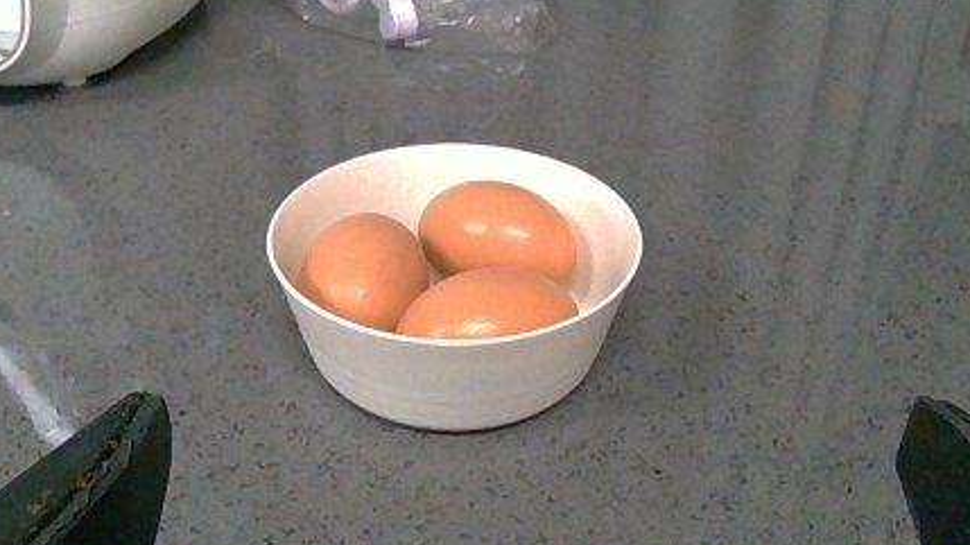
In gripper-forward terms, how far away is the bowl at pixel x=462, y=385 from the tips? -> About 11.6 cm along the axis.
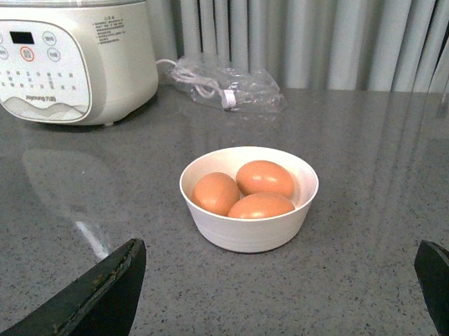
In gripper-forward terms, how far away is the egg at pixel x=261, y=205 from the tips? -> About 13.4 cm along the axis.
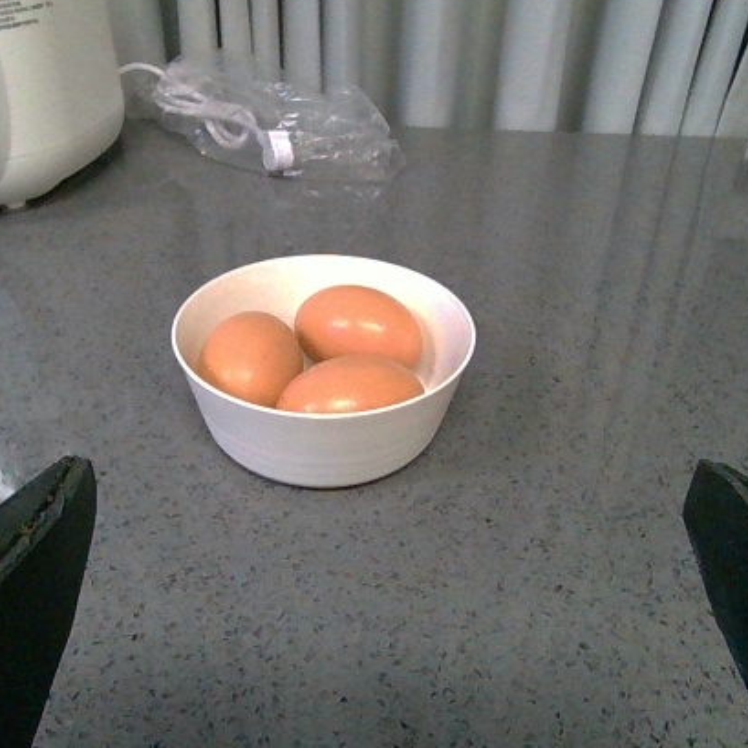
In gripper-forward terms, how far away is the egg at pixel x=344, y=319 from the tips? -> About 18.7 cm along the axis.
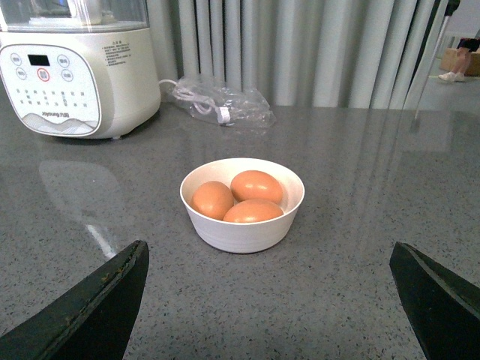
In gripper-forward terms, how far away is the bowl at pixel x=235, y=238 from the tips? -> About 11.7 cm along the axis.
